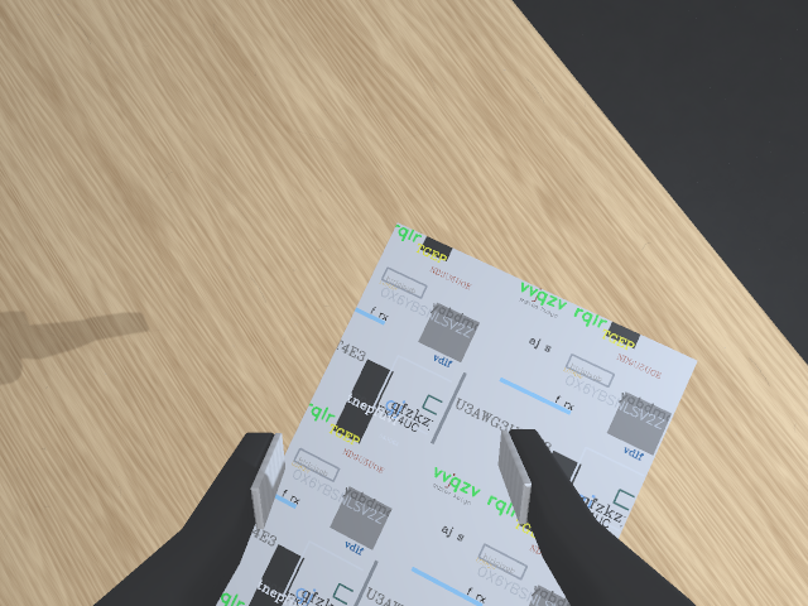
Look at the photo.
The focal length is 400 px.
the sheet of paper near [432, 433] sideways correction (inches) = 1.0 right
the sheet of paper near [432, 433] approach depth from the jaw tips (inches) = 5.4
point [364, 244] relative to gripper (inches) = 0.7 left; 0.7 up; 7.4 forward
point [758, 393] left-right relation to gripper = right
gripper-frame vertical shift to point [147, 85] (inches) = 4.8 up
